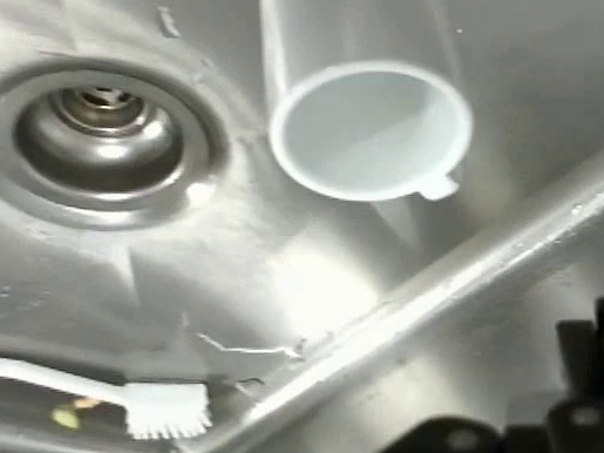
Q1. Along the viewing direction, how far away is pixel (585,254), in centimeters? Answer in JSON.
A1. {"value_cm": 51}

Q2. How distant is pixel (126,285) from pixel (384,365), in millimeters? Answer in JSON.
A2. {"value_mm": 184}

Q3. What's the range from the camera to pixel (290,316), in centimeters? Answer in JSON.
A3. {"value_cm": 63}

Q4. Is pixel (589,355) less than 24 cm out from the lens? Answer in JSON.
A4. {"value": true}

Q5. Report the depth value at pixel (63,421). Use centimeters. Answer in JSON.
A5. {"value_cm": 71}

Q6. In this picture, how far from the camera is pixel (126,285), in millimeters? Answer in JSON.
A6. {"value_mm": 585}

